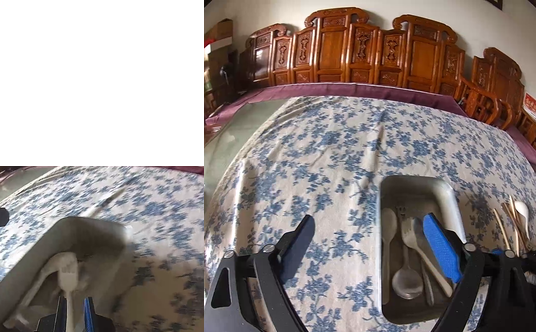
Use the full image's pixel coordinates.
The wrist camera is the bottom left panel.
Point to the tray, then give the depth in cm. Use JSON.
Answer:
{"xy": [5, 301], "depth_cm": 19.8}

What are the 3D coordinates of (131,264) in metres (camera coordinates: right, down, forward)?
(0.044, 0.023, 0.261)

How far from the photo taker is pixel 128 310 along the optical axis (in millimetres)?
207

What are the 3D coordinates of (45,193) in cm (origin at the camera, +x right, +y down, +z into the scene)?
(-16.7, -17.3, 51.3)

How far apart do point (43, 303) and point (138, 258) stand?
0.499 feet

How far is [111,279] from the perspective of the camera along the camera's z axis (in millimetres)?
244

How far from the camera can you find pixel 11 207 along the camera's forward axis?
489 mm

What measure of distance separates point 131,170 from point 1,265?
49.9 cm

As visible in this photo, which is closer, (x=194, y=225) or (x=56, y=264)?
(x=56, y=264)

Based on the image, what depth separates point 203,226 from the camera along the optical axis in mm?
307

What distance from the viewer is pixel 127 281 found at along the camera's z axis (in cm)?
24.0

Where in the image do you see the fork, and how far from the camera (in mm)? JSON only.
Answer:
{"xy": [69, 278], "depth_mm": 237}

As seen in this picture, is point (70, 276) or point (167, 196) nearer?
point (70, 276)

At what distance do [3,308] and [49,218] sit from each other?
24.4 cm

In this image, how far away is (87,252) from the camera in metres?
0.286

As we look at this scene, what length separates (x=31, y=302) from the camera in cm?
22.4

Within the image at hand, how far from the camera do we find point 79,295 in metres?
0.229

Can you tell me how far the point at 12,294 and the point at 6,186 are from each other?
0.660 meters

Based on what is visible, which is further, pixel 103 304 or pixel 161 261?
pixel 161 261
